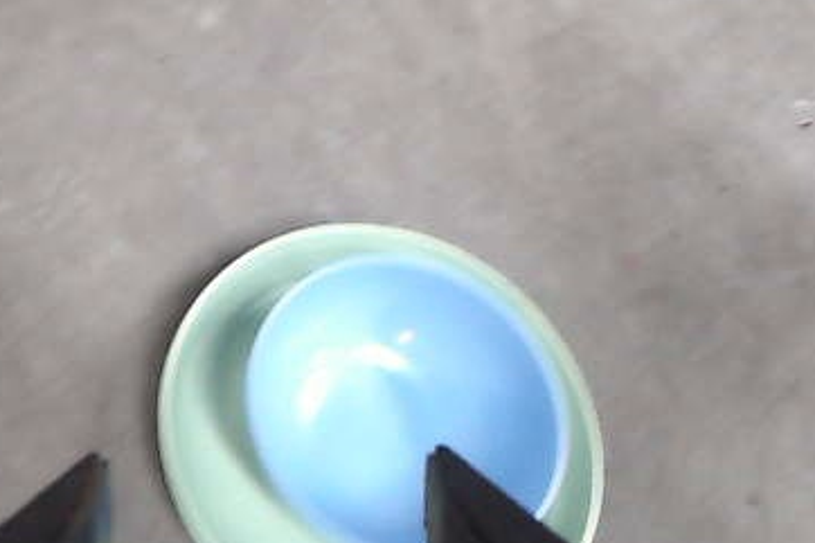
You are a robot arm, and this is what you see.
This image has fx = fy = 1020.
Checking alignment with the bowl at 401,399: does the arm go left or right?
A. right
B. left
A. right
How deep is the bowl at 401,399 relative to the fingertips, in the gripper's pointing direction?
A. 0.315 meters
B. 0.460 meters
A. 0.315 meters
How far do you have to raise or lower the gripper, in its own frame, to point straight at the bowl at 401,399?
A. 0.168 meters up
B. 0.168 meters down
B. 0.168 meters down
